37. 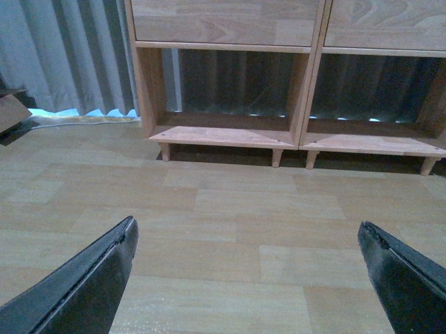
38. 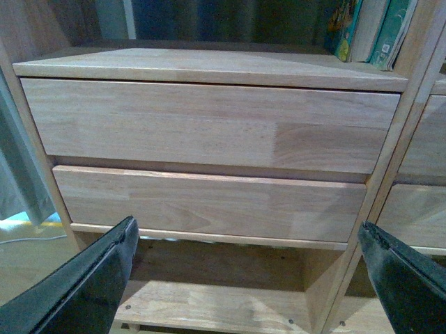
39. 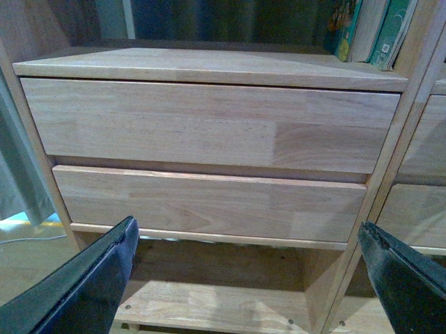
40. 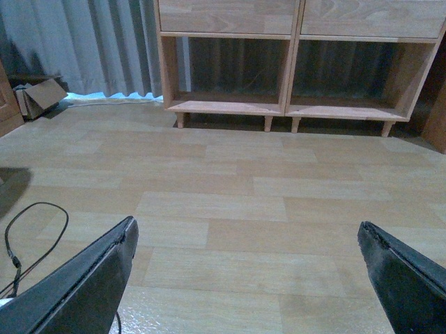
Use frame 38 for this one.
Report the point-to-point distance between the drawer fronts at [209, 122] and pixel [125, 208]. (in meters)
About 0.250 meters.
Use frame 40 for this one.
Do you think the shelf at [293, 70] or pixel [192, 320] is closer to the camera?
Pixel [192, 320].
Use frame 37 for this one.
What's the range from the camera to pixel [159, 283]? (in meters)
About 0.668 meters.
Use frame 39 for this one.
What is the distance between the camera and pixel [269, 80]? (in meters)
About 0.382 meters.
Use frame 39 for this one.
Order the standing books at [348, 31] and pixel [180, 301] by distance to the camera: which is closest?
The standing books at [348, 31].
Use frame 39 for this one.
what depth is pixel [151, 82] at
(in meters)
About 0.400 meters.
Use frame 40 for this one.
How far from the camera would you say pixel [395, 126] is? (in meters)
About 1.538 meters.
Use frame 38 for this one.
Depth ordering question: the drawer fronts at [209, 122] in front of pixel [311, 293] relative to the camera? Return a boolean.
True
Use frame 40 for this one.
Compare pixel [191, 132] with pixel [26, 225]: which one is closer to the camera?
Pixel [26, 225].
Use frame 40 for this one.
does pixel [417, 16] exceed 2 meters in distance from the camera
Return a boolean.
False
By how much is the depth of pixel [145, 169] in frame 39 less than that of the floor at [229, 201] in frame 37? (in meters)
0.440 meters.
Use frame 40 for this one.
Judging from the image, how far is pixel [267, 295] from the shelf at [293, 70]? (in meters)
About 1.018 meters.
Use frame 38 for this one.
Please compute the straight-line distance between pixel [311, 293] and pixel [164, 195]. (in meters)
About 0.522 meters.
